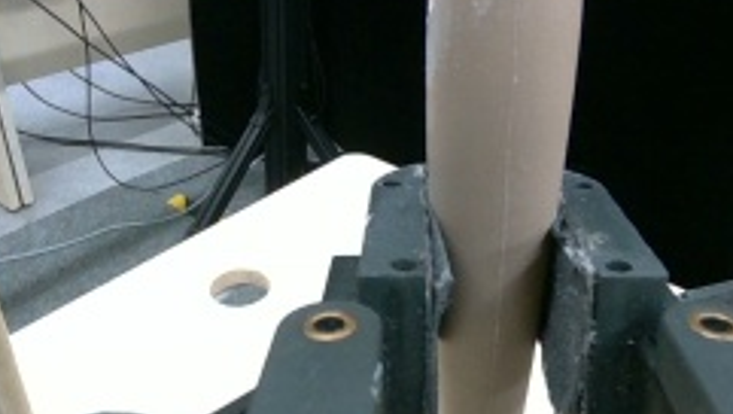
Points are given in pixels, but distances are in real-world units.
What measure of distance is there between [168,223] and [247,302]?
1170mm

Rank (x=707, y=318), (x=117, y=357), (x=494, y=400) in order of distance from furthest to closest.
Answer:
(x=117, y=357), (x=494, y=400), (x=707, y=318)

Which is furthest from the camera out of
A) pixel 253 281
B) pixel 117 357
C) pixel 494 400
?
pixel 253 281

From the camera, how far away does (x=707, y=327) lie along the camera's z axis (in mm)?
68

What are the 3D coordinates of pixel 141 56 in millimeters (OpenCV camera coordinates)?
(-728, -493, 2203)

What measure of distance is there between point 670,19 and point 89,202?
140.0 centimetres

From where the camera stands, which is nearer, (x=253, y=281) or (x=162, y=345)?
(x=162, y=345)

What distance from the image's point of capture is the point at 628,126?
119.0 cm

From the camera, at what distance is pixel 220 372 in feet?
1.58

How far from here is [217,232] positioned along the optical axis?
62.3 cm

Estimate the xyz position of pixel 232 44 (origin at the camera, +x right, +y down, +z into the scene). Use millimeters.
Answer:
(-294, -362, 1482)

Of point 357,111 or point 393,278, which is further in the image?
point 357,111

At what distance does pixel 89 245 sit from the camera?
1578 mm

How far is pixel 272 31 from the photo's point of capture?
144.3 centimetres

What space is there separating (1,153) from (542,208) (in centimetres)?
175.0

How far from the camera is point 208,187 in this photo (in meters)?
1.79

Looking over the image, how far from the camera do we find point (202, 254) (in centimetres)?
59.7

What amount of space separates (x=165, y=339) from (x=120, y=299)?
63mm

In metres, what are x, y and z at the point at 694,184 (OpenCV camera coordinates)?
(0.598, -0.041, 1.148)

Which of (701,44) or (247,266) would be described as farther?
(701,44)

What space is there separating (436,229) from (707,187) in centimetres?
120.8

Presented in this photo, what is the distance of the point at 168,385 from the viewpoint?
0.47m

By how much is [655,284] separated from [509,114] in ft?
0.09
